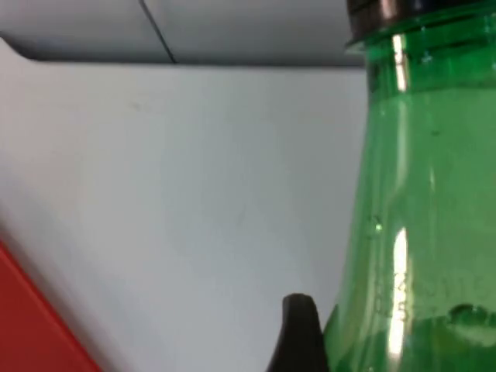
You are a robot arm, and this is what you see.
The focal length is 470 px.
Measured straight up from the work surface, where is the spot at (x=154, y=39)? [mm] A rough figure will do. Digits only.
26

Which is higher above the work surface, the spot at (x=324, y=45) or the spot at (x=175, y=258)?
spot at (x=324, y=45)

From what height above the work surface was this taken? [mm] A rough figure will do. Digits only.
329

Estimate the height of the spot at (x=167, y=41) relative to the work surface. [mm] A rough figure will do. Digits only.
26

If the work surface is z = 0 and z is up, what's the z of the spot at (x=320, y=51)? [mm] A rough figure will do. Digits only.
18

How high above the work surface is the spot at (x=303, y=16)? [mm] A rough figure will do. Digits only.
61

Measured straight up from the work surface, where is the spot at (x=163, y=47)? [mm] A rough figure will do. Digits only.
20

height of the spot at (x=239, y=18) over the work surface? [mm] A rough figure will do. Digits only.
57

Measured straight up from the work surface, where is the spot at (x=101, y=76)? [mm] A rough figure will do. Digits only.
0

